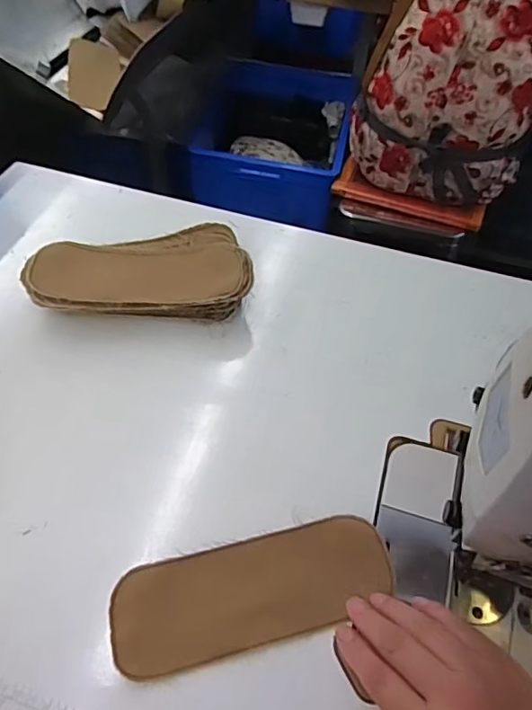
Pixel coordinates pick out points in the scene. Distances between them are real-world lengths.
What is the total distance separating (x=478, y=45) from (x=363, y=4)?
13.43 inches

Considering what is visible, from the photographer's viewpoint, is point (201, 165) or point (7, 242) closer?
point (7, 242)

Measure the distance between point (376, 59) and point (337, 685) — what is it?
3.327ft

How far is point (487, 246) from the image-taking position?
152.7cm

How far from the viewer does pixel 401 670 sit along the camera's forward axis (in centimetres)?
30.1

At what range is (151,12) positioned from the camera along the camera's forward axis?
1012 millimetres

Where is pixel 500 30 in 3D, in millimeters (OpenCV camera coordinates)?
(386, -536, 869)

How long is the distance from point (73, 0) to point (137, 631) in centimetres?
114.8

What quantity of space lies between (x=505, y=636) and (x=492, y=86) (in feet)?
2.908

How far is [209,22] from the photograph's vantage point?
166.9 cm

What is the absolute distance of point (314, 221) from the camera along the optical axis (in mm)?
1196

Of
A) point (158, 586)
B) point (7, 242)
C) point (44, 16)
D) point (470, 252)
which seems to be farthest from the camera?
point (470, 252)

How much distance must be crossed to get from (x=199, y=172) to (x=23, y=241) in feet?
2.341

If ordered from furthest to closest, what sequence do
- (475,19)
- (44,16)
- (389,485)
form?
(44,16) > (475,19) > (389,485)

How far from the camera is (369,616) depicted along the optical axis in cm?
34.2

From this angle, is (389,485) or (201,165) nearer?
(389,485)

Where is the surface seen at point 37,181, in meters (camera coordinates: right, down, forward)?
(-0.276, -0.208, 0.634)

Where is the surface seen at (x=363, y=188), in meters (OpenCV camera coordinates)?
(0.211, -0.361, 1.139)

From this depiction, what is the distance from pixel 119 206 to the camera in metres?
0.622

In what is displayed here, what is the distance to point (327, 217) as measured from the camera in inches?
46.64

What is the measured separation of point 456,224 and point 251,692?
3.218 ft

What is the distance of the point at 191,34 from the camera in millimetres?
1660

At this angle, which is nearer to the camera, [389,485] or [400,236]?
[389,485]
